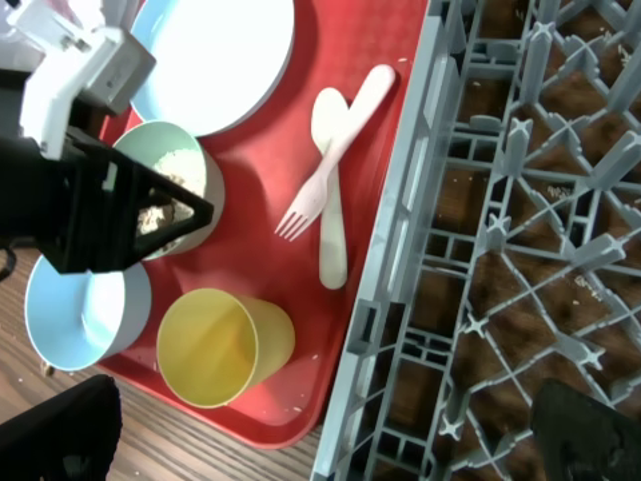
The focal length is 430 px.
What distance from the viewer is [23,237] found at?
0.747 ft

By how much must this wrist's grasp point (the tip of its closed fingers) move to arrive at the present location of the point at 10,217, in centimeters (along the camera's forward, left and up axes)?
(12.1, 15.6, 4.6)

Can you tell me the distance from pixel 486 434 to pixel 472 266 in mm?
111

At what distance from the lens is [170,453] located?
14.66 inches

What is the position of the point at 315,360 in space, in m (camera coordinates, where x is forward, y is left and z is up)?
(0.335, 0.004, -0.092)

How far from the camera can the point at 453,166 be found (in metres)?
0.308

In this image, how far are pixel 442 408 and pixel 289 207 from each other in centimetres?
19.1

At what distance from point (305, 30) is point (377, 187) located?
16.4 cm

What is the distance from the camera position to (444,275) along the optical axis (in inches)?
12.00

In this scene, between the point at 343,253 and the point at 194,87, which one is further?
the point at 194,87

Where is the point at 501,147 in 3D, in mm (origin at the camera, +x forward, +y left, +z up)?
(290, -122, 63)

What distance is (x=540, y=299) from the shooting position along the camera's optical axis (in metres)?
0.277

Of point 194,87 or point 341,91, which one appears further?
point 194,87

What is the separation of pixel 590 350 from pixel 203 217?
238 mm

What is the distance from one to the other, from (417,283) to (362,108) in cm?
14.1

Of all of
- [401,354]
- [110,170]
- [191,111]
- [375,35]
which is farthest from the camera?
[191,111]

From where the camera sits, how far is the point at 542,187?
285mm

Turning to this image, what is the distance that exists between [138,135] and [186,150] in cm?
4.2

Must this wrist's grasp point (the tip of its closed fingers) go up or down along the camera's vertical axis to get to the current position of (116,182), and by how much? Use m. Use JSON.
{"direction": "up", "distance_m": 0.066}

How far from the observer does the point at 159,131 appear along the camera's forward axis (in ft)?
1.220

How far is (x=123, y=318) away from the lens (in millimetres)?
363

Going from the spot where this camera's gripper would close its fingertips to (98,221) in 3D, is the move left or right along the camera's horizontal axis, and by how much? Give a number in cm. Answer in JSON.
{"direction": "left", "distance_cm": 12.1}

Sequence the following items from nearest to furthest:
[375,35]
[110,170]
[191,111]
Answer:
1. [110,170]
2. [375,35]
3. [191,111]

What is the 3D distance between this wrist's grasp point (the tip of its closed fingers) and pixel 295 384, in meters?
0.256

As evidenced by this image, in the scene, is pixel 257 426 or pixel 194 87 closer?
pixel 257 426

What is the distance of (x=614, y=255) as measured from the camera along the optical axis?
203 mm

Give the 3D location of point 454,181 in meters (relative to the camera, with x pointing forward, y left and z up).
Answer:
(0.309, -0.096, 0.043)
